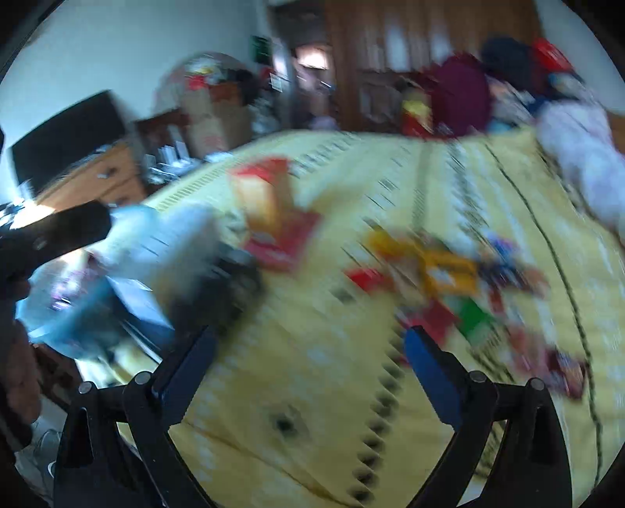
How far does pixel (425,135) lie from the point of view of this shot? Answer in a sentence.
The picture puts pixel (425,135) at a depth of 131.5 cm.
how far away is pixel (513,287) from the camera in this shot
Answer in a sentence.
Along the camera's viewing axis, pixel (513,287) is 26.6 cm out.
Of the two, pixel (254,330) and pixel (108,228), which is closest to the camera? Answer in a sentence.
Weighing pixel (254,330) against pixel (108,228) for camera distance, the nearer is pixel (108,228).
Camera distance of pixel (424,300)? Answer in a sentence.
Pixel (424,300) lies at roughly 28.5 cm from the camera.
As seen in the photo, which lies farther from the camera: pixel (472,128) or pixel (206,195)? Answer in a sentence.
Between pixel (472,128) and pixel (206,195), the more distant from the lens is pixel (472,128).
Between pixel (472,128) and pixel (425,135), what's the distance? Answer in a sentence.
The vector from pixel (472,128) to pixel (425,135) has a length of 34.3 cm.
